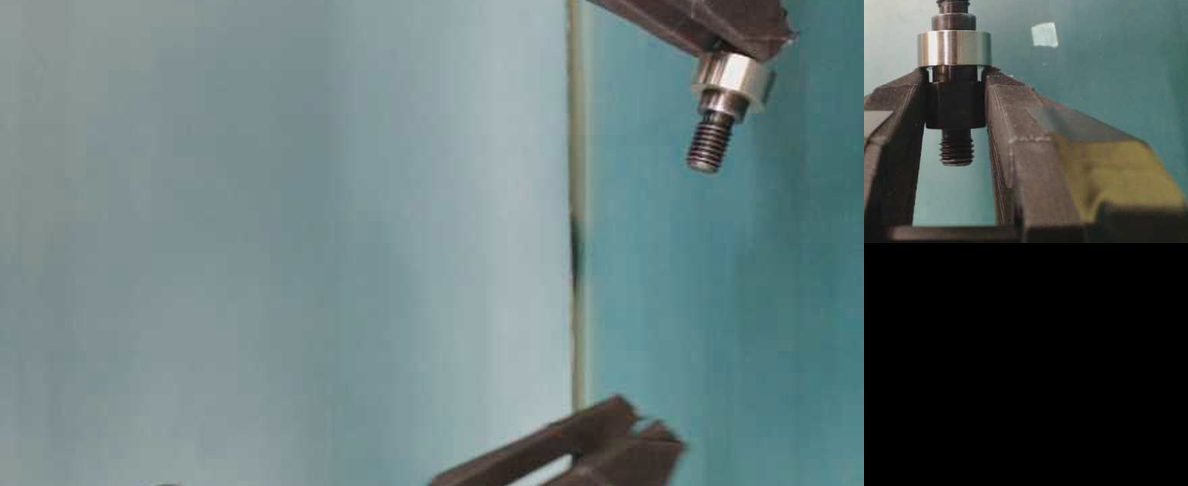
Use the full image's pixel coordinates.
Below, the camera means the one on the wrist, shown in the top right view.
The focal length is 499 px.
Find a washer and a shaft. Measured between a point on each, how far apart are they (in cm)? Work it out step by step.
Washer: pixel (954, 48), depth ≈ 15.7 cm
Shaft: pixel (954, 4), depth ≈ 16.2 cm
Gap across the image ≈ 1.4 cm
Depth gap = 16.2 - 15.7 = 0.5 cm
Distance = √(gap across the image² + depth gap²) = √(1.4² + 0.5²) = 1.5 cm
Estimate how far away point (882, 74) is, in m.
0.243
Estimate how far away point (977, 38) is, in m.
0.159
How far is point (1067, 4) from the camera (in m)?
0.241
